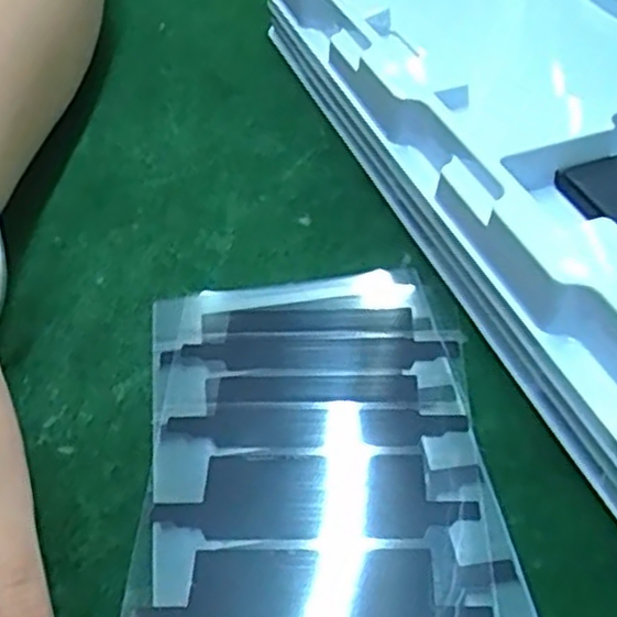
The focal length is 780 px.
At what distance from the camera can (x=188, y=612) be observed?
0.447 ft

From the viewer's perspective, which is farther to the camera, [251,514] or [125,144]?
[125,144]

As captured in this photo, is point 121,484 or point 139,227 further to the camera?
point 139,227

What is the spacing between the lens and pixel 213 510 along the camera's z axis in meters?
0.150

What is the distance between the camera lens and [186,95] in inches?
10.58

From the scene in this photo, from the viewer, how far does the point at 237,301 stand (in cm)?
19.0

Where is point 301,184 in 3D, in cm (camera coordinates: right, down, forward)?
(-0.2, -3.6, 22.6)

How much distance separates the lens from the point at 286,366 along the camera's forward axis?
176 millimetres

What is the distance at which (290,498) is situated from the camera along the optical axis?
0.151 metres

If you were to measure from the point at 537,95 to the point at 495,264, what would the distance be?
0.624ft

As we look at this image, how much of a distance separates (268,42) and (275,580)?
0.215 meters

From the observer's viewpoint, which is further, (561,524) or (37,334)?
(37,334)

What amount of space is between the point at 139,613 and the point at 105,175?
13.7 centimetres

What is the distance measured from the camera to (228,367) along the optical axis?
0.176 meters

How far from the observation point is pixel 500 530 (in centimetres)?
14.3

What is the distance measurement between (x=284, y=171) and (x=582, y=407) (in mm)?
121

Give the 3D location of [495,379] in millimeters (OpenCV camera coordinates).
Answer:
(41, 16, 169)

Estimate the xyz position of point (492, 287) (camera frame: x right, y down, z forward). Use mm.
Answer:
(39, -4, 167)

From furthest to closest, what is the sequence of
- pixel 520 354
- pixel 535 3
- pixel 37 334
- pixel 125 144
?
pixel 535 3, pixel 125 144, pixel 37 334, pixel 520 354

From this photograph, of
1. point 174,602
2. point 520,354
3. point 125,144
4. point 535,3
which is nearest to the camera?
point 174,602

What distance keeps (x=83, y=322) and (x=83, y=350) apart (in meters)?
0.010

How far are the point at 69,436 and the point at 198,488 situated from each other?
0.032 m

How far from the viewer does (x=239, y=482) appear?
6.11 inches
